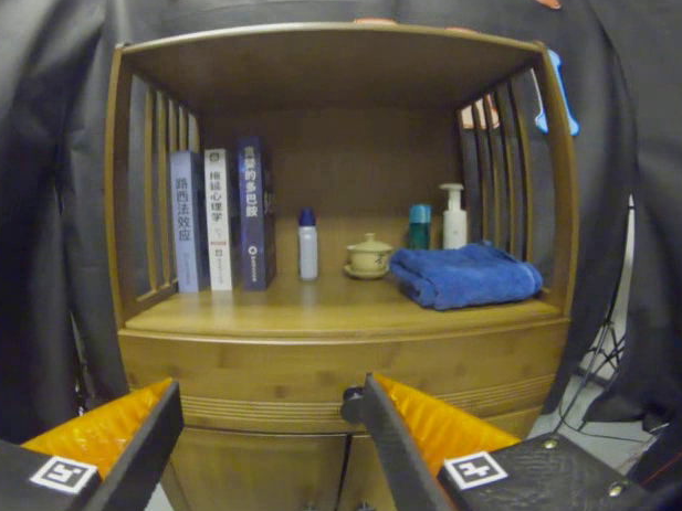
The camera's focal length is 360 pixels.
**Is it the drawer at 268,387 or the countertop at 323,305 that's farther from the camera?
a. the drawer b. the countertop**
b

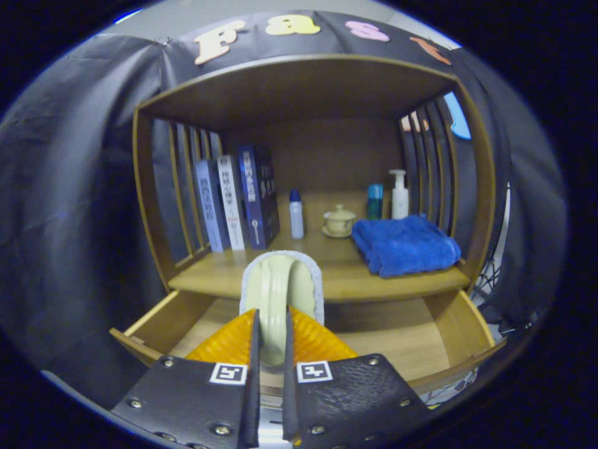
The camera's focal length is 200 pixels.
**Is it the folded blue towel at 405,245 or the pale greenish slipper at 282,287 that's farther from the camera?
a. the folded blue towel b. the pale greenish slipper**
a

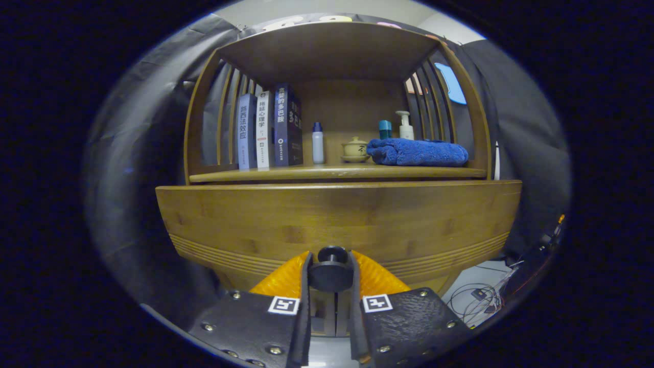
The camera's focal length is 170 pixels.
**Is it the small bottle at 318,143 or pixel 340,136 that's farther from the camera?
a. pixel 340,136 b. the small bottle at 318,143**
a

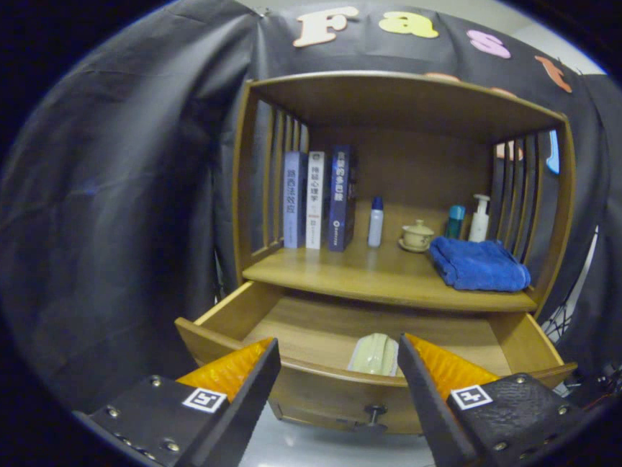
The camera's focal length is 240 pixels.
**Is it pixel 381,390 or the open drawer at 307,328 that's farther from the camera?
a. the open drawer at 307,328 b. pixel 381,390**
a

